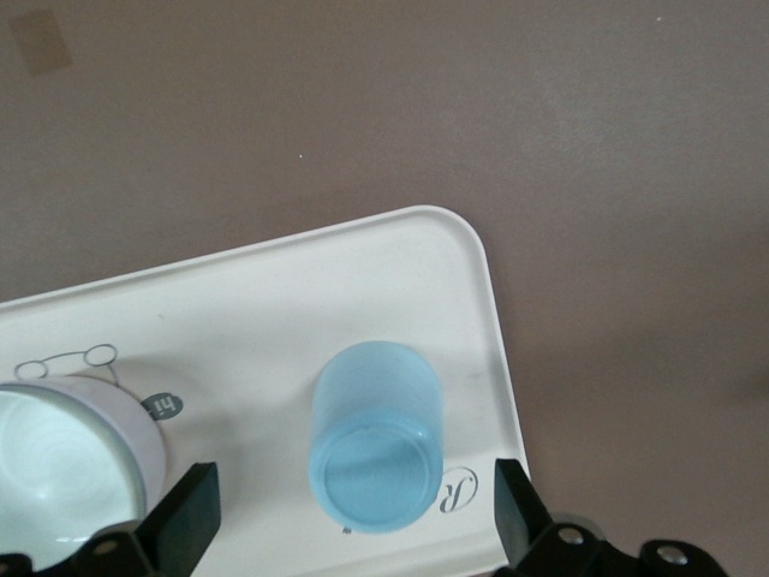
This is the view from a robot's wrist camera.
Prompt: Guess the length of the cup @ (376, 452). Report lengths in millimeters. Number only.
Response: 98

